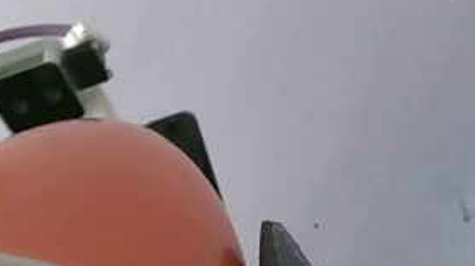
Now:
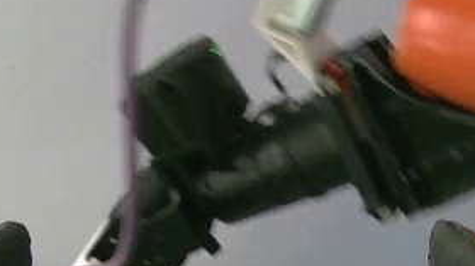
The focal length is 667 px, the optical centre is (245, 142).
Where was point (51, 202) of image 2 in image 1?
hidden
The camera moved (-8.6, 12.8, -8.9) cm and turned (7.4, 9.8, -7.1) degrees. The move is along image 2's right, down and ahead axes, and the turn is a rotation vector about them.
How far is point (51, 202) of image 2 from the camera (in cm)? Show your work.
Same point in image 1: hidden, so can't triangulate
Depth by eye ≈ 85.8 cm
